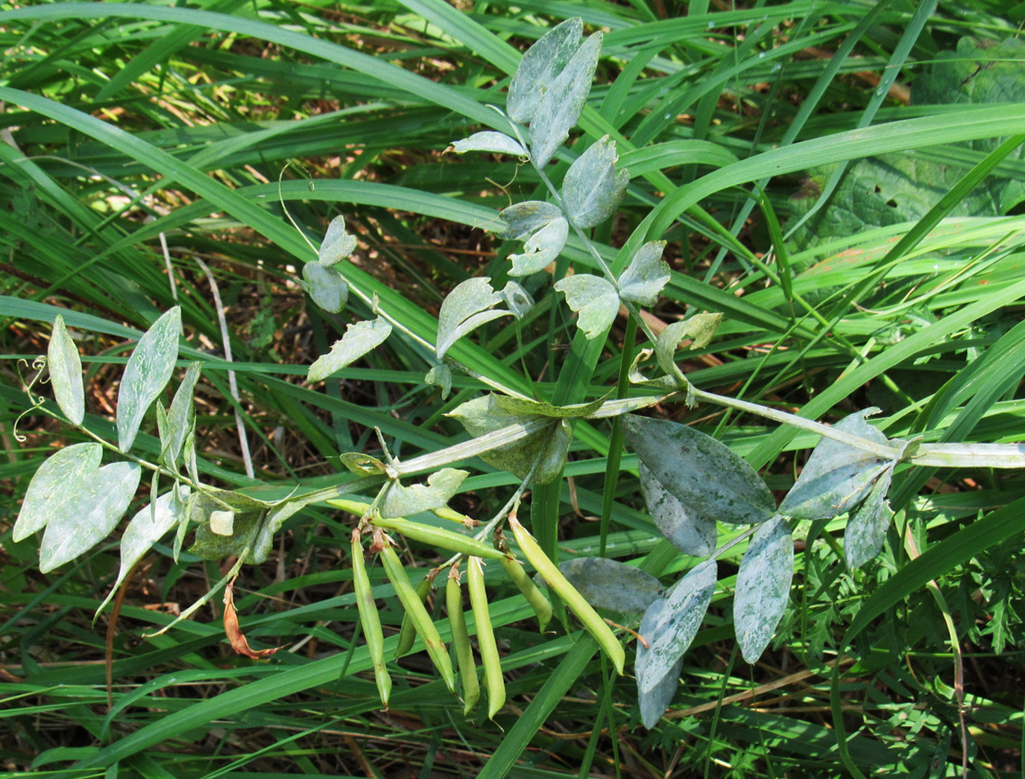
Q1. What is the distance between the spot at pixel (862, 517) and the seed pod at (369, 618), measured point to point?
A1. approx. 134 mm

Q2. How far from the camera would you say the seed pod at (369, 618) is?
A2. approx. 284 mm

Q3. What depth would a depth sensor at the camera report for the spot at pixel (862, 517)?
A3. approx. 306 mm

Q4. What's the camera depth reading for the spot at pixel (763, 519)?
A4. approx. 316 mm

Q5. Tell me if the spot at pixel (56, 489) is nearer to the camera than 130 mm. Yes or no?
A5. no

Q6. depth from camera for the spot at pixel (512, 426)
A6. approx. 296 mm

